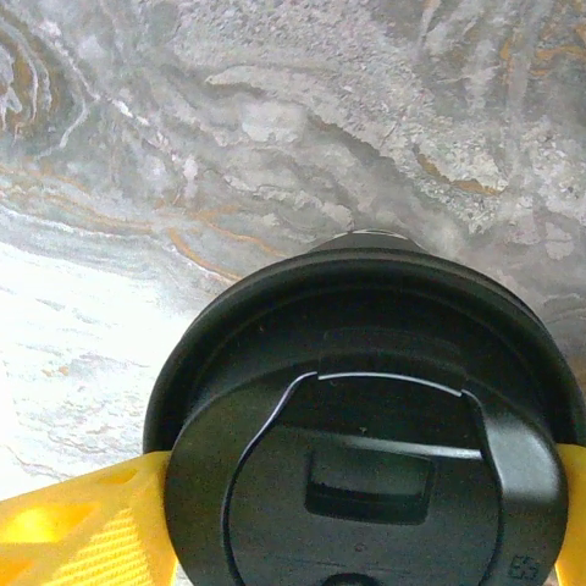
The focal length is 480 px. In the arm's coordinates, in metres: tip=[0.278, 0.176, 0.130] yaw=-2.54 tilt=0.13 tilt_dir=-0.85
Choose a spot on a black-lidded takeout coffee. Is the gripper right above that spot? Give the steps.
Black-lidded takeout coffee: at (369, 366)
Where the gripper would land: (363, 474)
Offset right in the image ≈ 0.002 m
Offset up in the image ≈ 0.029 m
Image right, in the arm's axes = (cos(yaw), sin(yaw)) = (cos(-2.54), sin(-2.54)) = (-0.824, -0.566)
Image up, in the arm's axes = (-sin(yaw), cos(yaw)) = (0.566, -0.824)
Move = offset right × image right + offset up × image up = 0.002 × (-0.824, -0.566) + 0.029 × (0.566, -0.824) = (0.015, -0.025) m
Target = tip + move = (0.278, 0.176) + (0.015, -0.025) = (0.293, 0.151) m
Distance to move = √(0.015² + (-0.025)²) = 0.029 m
Lined up (within 0.02 m)? 0.029 ≥ 0.02, so no
